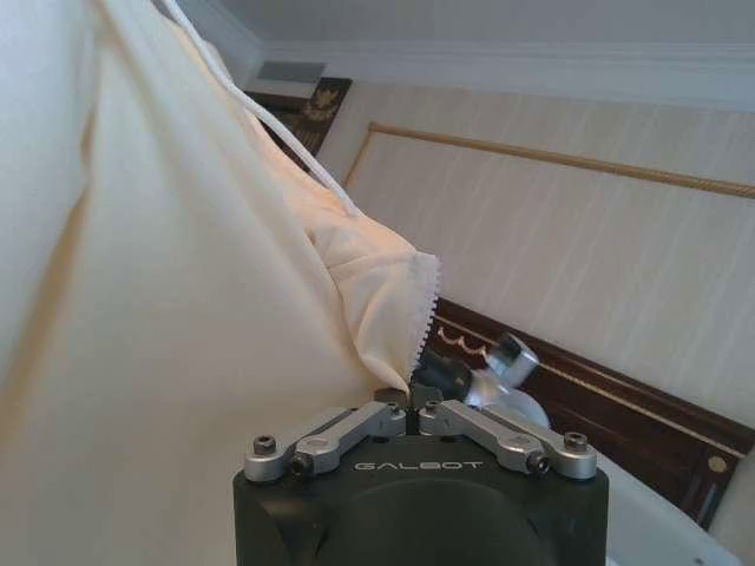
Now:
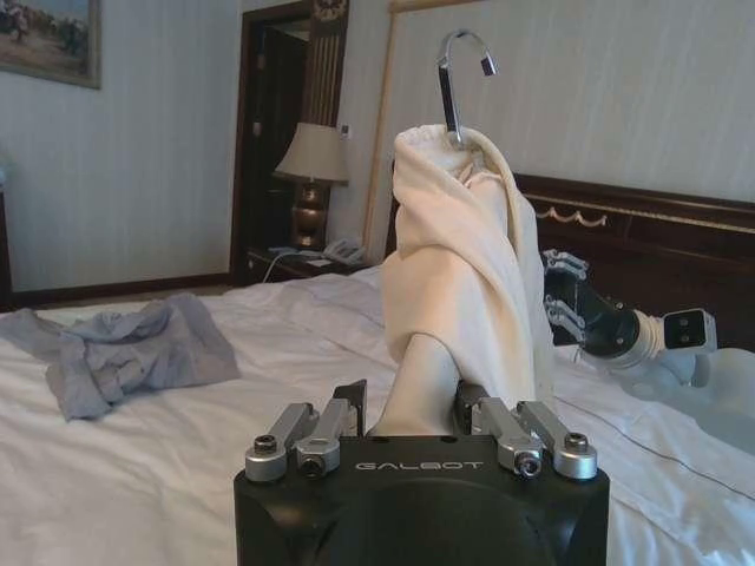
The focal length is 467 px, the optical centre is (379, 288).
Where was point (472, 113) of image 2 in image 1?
[414, 232]
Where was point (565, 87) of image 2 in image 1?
[499, 233]
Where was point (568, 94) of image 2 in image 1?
[499, 240]
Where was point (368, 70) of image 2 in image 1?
[335, 169]
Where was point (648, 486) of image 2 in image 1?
out of view
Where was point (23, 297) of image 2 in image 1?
out of view
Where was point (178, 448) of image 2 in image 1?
out of view
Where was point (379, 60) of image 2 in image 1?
[347, 164]
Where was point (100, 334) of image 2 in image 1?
out of view
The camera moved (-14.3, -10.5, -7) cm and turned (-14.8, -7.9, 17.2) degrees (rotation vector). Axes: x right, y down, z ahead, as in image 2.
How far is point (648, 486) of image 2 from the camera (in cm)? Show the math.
In image 1: out of view, so can't triangulate
Estimated depth ≈ 90.5 cm
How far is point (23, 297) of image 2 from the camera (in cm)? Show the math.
In image 1: out of view, so can't triangulate
Estimated depth ≈ 288.4 cm
